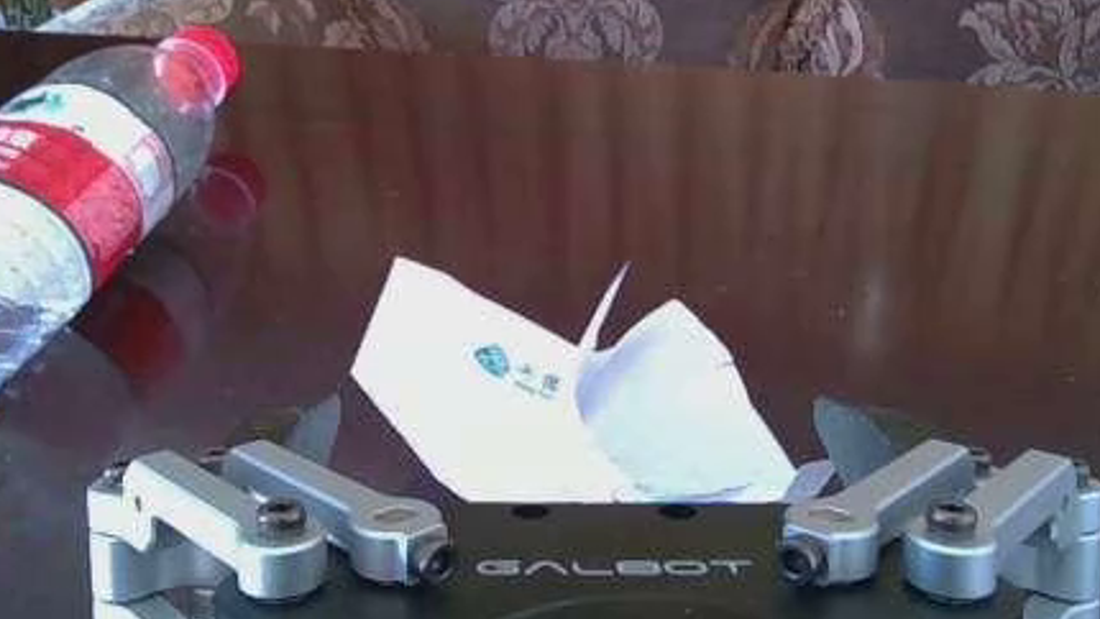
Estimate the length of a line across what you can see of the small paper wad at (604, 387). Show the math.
Real span ≈ 10.6 cm
Edges: (353, 375), (744, 394)
Apparent span = sqrt((744 - 353)^2 + (394 - 375)^2) = 391 px
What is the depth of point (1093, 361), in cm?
27.2
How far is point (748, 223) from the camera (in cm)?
34.3
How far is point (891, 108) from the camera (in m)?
0.409
